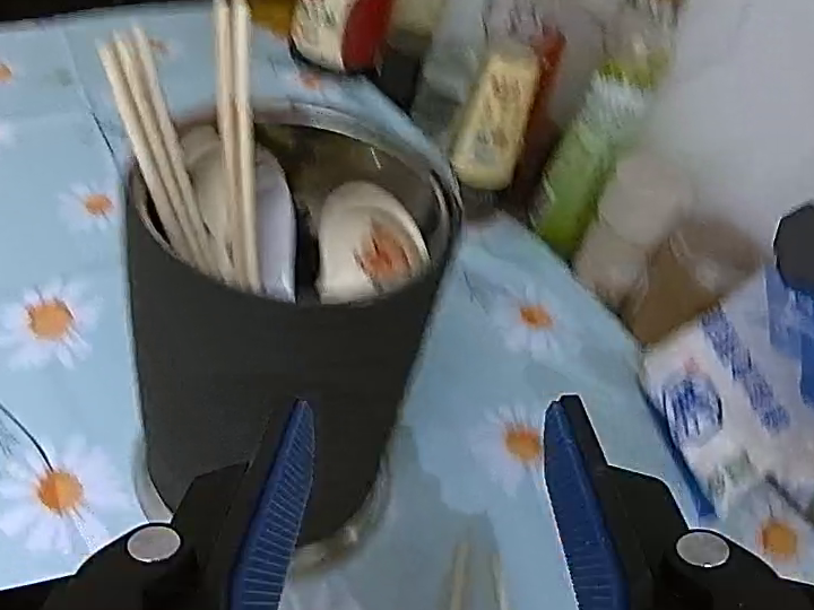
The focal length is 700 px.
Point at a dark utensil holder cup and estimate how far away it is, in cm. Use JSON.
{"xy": [218, 356], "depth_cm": 18.6}
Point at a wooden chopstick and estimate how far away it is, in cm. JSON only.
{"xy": [458, 575], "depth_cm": 28.8}
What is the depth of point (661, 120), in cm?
46.2
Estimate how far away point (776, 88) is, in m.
0.388
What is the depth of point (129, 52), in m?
0.180
